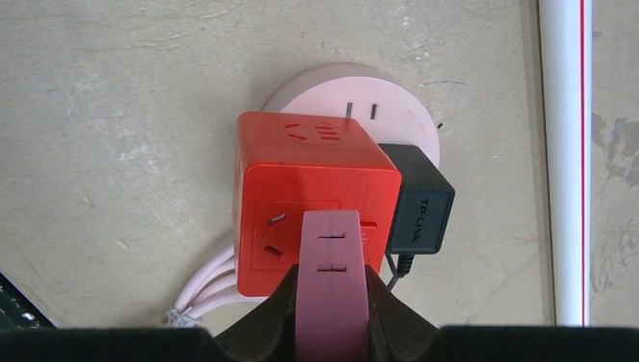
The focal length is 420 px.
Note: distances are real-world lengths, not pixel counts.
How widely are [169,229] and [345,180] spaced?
0.451ft

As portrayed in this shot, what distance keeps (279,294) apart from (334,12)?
15.6cm

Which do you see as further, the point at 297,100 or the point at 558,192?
the point at 558,192

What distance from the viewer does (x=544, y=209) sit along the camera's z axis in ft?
0.98

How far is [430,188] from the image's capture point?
0.17 metres

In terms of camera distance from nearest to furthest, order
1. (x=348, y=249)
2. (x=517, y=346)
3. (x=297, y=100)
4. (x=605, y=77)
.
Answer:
(x=517, y=346)
(x=348, y=249)
(x=297, y=100)
(x=605, y=77)

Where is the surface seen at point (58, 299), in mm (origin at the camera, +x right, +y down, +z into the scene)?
(-154, 70, 249)

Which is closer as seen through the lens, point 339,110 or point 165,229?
point 339,110

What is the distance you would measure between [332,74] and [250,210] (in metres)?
0.09

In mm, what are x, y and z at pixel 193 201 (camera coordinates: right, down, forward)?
(-71, 12, 239)

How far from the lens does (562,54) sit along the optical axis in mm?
223

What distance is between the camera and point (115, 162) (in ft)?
0.72

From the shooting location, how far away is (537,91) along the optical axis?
0.25 meters

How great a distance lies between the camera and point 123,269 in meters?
0.25

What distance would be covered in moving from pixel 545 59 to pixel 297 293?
0.702 ft

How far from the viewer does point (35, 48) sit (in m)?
0.19

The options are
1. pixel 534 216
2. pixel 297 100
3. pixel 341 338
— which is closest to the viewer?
pixel 341 338

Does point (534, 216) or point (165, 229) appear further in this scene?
point (534, 216)

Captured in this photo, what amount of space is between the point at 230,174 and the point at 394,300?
0.16 metres

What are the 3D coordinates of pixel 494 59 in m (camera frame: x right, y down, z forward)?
(0.102, -0.071, 0.239)

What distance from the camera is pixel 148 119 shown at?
0.21m

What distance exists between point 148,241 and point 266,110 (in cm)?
10.6

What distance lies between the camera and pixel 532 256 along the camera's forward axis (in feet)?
1.05
